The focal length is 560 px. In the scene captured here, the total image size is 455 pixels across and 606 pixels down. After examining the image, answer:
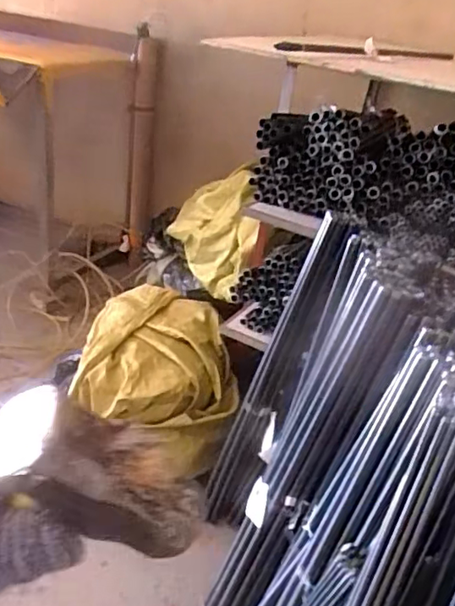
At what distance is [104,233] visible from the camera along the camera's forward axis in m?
2.413

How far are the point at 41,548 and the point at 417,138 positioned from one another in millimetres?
1114

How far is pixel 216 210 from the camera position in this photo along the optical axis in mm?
1847

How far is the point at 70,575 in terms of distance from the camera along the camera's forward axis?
1.323 meters

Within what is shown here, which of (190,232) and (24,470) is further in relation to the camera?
(190,232)

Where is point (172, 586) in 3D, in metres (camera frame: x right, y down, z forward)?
(-0.131, 0.665, 1.316)

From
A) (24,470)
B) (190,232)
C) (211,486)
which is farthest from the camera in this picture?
(190,232)

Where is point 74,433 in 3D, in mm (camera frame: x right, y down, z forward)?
(-56, 47, 202)

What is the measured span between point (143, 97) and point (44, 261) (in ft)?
2.742

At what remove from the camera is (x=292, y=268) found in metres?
1.412

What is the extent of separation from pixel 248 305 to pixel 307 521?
1.802 feet

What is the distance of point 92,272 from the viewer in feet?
7.474

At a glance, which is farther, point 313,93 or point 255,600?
point 313,93

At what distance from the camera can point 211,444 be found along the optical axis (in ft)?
5.142

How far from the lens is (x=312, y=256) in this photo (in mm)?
1209

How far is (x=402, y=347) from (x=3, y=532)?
2.849 feet

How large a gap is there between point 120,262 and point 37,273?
1.217 feet

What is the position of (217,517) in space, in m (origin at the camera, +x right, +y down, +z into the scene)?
(-0.026, 0.558, 1.459)

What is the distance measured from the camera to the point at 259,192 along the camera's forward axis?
52.15 inches

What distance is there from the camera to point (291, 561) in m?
1.089

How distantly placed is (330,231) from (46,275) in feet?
4.921

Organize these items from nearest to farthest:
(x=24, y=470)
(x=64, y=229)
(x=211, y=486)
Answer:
(x=24, y=470) < (x=211, y=486) < (x=64, y=229)

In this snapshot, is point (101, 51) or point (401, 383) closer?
point (401, 383)
